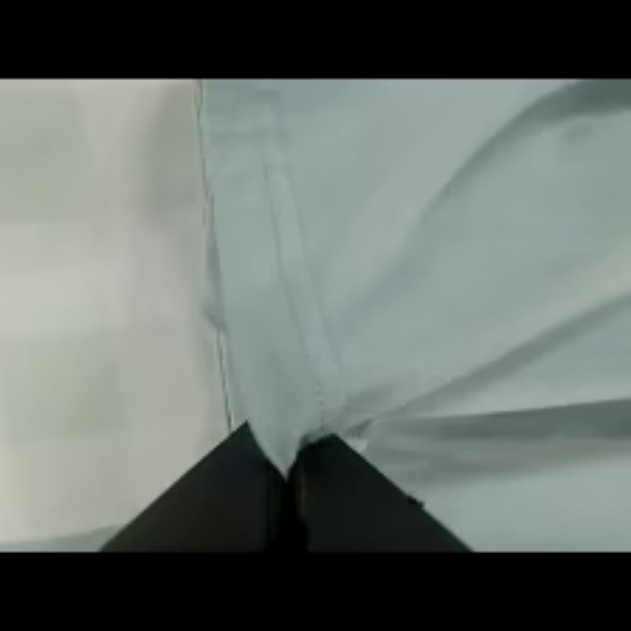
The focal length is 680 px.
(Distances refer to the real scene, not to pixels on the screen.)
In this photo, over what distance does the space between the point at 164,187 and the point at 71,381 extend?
2.97 inches

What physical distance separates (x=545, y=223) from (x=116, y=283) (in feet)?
0.50

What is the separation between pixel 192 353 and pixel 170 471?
0.05 metres

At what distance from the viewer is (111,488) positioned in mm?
250

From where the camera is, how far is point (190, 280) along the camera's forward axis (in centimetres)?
23.1

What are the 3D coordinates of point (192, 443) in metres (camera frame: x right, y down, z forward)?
(-0.037, 0.043, 0.250)

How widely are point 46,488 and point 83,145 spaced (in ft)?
0.40

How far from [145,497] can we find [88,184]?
0.379 feet

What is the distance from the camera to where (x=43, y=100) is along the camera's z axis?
0.21 meters

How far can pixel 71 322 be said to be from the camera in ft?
0.76

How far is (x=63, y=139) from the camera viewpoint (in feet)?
0.70

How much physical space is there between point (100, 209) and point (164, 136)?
32 millimetres

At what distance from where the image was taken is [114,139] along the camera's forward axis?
216 millimetres

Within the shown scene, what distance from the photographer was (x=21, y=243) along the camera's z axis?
0.22 meters

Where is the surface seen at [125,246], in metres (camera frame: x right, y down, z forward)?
(-0.056, -0.027, 0.227)

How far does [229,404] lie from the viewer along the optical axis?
0.24m

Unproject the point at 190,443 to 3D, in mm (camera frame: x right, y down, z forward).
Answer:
(-38, 43, 250)

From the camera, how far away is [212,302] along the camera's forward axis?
0.767 ft
